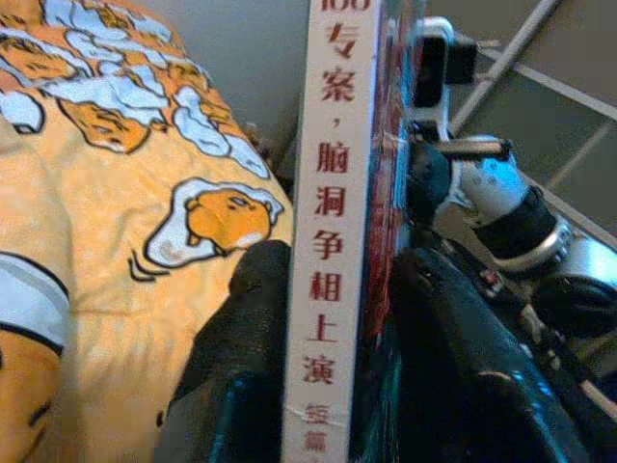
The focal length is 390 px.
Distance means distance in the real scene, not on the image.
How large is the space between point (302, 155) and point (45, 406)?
10.84 inches

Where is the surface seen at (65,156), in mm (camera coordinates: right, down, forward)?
(-282, -88, 445)

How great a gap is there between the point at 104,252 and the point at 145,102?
38.7 centimetres

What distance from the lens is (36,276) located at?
0.922 feet

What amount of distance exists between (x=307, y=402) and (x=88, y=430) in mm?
322

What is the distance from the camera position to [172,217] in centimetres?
45.5

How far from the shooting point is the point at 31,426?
229 mm

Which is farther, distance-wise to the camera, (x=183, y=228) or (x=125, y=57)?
(x=125, y=57)

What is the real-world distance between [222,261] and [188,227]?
0.196 ft

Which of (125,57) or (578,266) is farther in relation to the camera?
(125,57)

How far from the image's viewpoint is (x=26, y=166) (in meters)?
0.380

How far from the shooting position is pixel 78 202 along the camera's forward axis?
1.314 ft

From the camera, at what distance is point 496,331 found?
65mm

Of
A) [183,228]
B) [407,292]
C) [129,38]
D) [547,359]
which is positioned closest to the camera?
[407,292]

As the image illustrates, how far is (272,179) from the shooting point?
2.309 ft

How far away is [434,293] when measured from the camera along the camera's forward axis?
0.073 metres

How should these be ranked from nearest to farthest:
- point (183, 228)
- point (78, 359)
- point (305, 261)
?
point (305, 261), point (78, 359), point (183, 228)

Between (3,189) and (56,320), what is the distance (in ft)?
0.478

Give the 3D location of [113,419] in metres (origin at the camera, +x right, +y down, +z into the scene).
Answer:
(-0.158, 0.147, 0.309)

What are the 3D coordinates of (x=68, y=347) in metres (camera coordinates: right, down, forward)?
(-0.183, 0.086, 0.293)

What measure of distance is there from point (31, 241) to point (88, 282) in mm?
55

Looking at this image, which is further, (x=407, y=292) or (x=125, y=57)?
(x=125, y=57)

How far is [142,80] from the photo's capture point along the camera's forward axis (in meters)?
0.733
